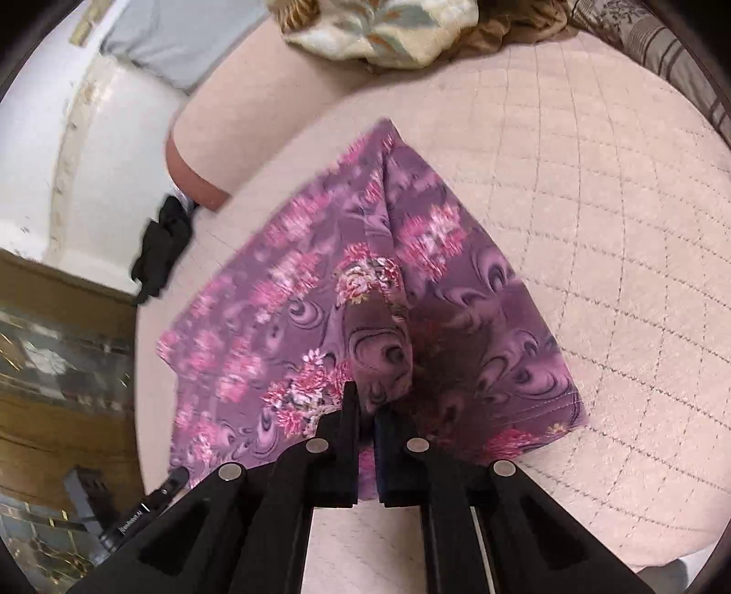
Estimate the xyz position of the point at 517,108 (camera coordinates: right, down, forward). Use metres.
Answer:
(0.156, -0.204, 0.190)

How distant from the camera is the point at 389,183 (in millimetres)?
229

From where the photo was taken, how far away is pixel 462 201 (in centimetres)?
21.3

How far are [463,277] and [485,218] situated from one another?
0.220ft

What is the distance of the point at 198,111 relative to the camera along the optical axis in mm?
385

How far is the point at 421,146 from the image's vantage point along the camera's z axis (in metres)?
0.252

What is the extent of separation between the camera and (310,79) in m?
0.333

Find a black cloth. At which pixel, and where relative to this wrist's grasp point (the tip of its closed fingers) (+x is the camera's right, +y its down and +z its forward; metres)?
(160, 251), offset (-0.492, -0.188, 0.418)

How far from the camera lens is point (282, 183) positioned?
401 millimetres

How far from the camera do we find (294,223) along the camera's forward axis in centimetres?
30.1

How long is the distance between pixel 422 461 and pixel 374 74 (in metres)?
0.499

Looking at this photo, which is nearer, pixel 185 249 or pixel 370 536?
pixel 370 536

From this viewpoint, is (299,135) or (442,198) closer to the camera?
(442,198)

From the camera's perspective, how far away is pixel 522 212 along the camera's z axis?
17.9cm

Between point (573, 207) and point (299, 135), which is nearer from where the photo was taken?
point (573, 207)

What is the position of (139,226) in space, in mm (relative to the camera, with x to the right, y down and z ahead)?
(-894, -352, 833)

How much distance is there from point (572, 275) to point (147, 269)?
824 mm

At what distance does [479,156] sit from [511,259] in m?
0.108
